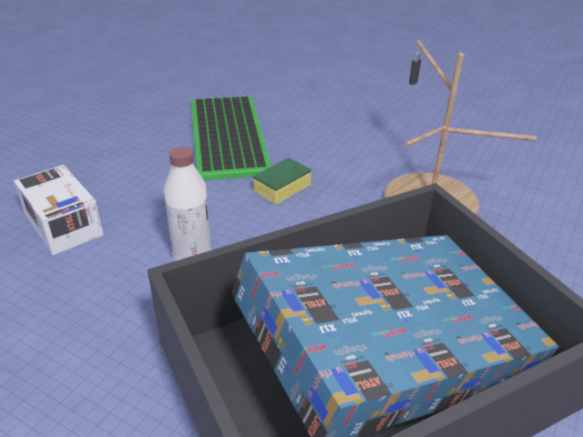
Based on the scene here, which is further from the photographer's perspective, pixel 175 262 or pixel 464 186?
pixel 464 186

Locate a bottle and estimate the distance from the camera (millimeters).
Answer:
(186, 206), 746 millimeters

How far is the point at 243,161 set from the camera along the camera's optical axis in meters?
1.014

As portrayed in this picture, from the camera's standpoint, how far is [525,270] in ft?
2.146

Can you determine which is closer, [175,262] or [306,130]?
[175,262]

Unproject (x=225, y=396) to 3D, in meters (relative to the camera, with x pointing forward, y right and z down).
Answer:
(0.637, -0.074, 0.199)

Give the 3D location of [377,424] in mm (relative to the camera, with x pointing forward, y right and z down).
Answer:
(508, 76, 183)

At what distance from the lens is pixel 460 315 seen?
0.599 m

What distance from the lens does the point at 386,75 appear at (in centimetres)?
136.8

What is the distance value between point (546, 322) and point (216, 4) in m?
1.479

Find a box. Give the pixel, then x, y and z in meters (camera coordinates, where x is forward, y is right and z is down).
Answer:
(383, 330), at (0.542, 0.087, 0.106)

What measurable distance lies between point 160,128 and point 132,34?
561mm

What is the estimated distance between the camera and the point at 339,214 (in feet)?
2.351

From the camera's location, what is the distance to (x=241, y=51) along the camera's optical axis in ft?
4.826

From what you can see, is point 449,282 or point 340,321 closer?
point 340,321

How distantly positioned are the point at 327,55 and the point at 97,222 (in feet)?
2.758

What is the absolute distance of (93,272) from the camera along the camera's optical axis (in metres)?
0.798

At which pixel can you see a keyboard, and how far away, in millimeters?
(228, 138), 1072 millimeters

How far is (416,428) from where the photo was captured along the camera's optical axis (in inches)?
18.85

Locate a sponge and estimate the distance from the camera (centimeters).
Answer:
[281, 180], 93.4 centimeters

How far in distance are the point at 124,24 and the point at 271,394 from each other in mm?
1313
